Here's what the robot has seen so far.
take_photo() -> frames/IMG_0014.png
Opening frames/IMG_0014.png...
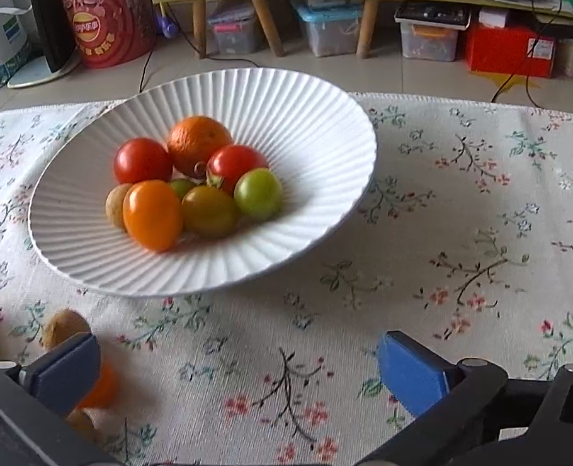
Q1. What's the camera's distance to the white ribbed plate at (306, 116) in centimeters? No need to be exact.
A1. 30 cm

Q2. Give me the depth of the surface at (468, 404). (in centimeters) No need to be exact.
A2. 8 cm

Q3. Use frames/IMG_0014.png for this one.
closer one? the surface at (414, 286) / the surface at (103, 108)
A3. The surface at (414, 286)

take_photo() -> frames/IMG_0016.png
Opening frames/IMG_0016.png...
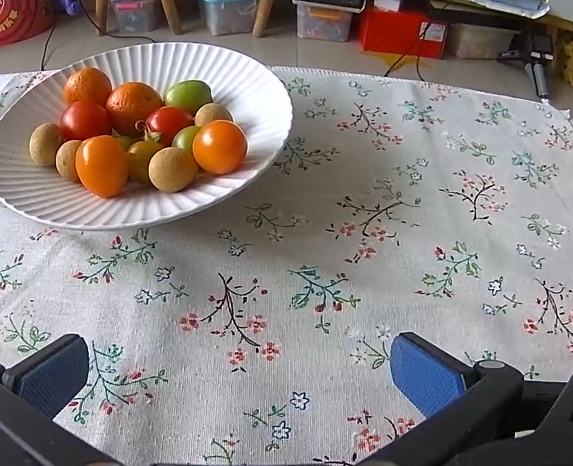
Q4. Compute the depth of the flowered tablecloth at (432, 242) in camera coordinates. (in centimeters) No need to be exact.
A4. 29 cm

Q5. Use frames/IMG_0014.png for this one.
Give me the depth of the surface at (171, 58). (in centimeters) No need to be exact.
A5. 126 cm

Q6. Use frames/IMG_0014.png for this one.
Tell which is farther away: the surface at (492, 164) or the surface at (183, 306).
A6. The surface at (492, 164)

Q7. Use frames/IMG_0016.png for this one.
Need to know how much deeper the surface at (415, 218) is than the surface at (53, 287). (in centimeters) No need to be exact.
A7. 6 cm

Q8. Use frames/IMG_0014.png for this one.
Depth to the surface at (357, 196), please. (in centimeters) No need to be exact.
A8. 22 cm

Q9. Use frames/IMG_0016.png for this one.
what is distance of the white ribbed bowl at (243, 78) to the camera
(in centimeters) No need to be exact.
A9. 34 cm

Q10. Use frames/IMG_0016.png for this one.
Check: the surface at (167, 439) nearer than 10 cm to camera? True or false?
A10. False

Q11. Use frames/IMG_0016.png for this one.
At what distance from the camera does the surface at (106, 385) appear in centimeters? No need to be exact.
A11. 21 cm

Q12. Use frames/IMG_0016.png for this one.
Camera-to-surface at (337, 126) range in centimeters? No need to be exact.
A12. 37 cm

